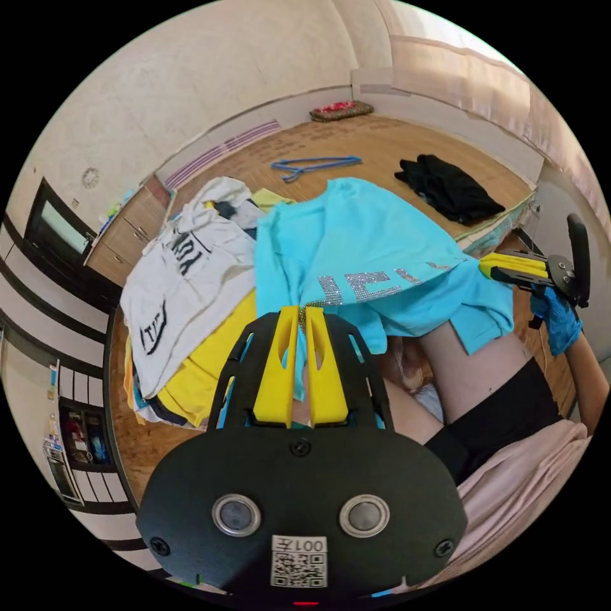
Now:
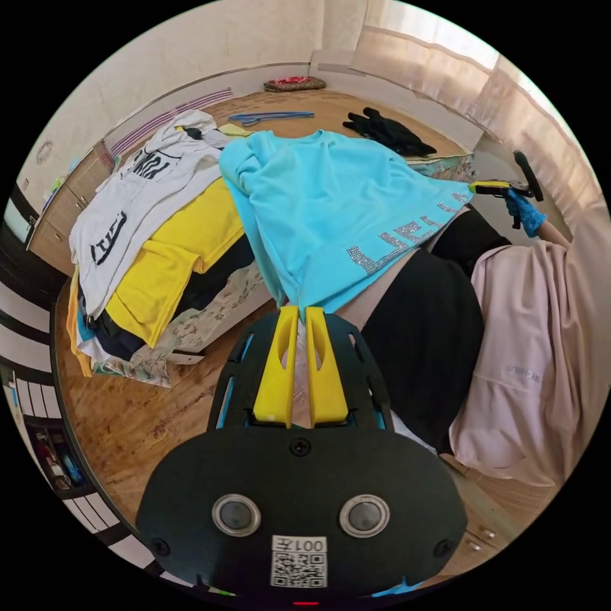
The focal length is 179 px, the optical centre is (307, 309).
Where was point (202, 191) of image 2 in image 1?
[229, 312]
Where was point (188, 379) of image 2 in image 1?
hidden
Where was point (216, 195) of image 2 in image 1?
[242, 321]
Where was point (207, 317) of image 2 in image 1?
hidden
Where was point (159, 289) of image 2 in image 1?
[200, 399]
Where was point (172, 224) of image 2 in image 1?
[205, 349]
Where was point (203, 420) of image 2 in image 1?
hidden
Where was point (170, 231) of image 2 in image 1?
[203, 356]
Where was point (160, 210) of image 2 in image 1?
[193, 329]
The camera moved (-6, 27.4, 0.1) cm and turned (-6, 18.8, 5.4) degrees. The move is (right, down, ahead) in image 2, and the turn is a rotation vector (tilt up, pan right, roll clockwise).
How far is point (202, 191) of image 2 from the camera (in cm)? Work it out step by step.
In image 1: (229, 312)
Lens distortion: too large to triangulate
Estimated depth ≈ 32.9 cm
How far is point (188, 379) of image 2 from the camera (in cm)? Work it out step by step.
In image 1: hidden, so can't triangulate
Estimated depth ≈ 85.2 cm
